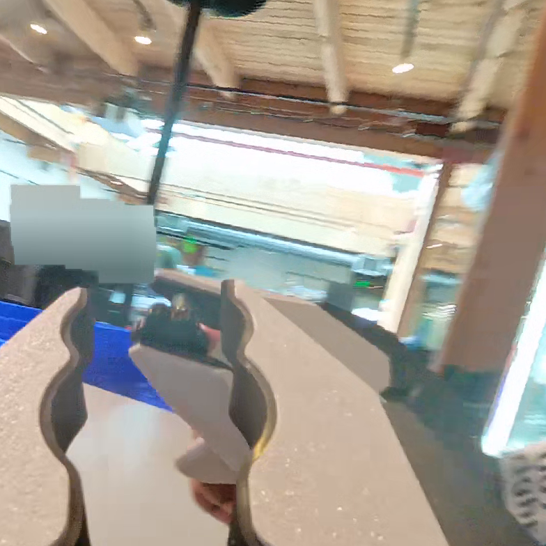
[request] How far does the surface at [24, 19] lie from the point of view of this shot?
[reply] About 65.6cm.
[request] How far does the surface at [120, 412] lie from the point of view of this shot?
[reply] About 61.5cm.
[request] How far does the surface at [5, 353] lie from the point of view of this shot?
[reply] About 9.8cm.
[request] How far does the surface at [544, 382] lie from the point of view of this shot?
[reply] About 520.1cm.
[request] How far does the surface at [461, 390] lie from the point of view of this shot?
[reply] About 126.0cm.
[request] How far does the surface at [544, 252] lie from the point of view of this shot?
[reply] About 173.6cm.
